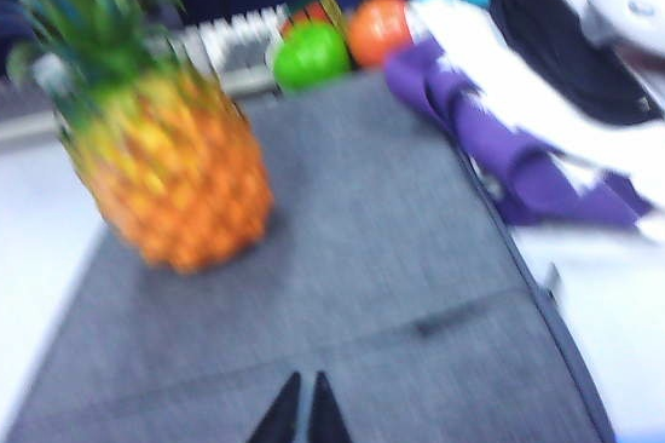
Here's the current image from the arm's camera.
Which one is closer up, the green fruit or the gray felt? gray felt
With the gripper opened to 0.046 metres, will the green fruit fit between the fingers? No
